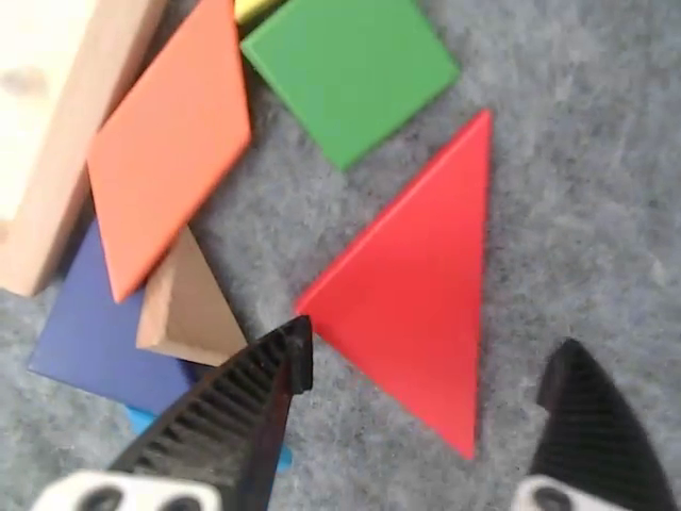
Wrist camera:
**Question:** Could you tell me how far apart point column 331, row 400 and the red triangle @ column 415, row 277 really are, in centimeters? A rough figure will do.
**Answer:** 5

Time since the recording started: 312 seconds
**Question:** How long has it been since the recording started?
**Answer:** It has been 312 seconds since the recording started.

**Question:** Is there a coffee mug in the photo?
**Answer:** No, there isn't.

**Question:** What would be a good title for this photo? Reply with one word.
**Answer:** Shapes

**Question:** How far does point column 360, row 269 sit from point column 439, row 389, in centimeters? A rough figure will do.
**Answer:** 4

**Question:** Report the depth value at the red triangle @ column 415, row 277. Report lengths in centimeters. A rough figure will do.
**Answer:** 12

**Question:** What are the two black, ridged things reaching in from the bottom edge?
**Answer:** They are the fingers of a gripper.

